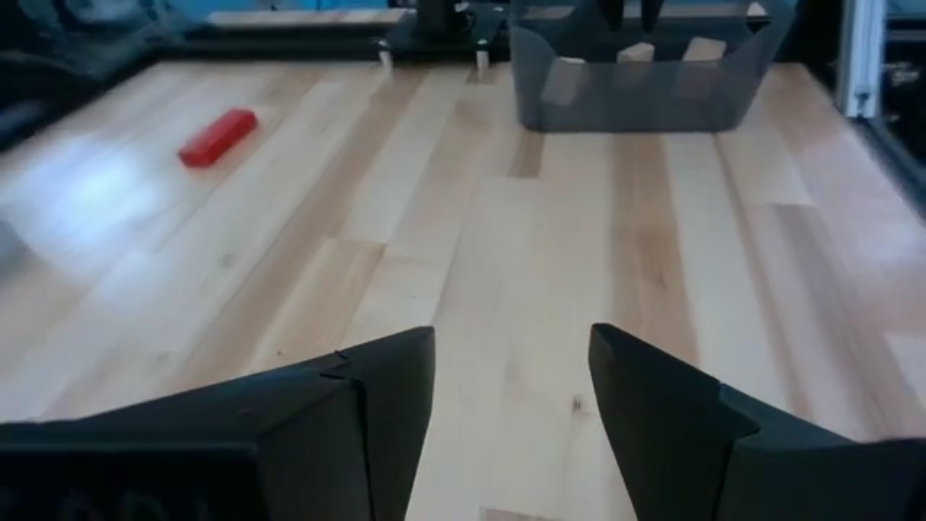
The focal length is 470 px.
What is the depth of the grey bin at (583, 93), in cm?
33.7
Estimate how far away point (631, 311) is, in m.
0.247
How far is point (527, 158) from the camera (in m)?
0.360
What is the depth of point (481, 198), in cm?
32.7
